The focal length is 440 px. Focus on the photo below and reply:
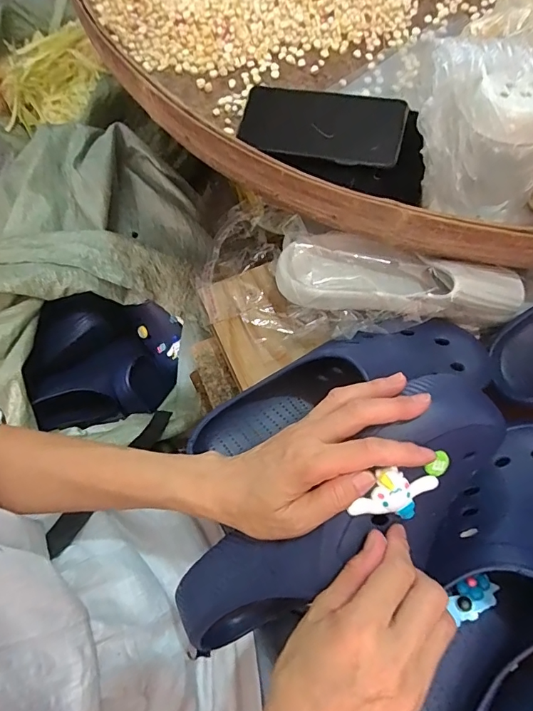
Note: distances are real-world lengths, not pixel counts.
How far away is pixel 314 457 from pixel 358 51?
524 mm

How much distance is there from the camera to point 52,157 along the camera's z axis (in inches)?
34.10

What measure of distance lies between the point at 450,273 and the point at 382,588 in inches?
10.10

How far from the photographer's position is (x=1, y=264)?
0.74 metres

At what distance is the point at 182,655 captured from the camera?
0.41m

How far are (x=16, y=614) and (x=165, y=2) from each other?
68.2cm

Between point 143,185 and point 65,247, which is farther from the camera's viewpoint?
point 143,185

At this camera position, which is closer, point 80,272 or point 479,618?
point 479,618

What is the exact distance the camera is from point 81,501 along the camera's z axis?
13.48 inches

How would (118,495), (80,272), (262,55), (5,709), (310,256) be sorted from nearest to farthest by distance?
1. (5,709)
2. (118,495)
3. (310,256)
4. (262,55)
5. (80,272)

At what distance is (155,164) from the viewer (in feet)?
2.96

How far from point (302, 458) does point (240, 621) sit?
0.621 ft

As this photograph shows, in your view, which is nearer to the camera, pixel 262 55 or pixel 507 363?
pixel 507 363

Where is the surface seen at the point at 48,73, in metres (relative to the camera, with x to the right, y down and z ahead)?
(-0.579, -0.749, 1.176)

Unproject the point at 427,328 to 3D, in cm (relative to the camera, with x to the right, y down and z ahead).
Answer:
(15.1, -2.6, 41.3)

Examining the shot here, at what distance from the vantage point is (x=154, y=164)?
90.4 centimetres

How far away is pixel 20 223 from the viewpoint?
2.566 ft

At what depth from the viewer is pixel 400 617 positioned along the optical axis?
246 millimetres

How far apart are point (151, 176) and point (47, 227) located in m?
0.23

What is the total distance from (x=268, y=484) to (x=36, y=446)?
0.616 feet

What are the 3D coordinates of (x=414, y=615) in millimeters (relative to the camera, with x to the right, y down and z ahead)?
(82, 143, 245)

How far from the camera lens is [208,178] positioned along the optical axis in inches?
53.89

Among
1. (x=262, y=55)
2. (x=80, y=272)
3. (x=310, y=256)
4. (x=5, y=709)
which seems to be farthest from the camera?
(x=80, y=272)
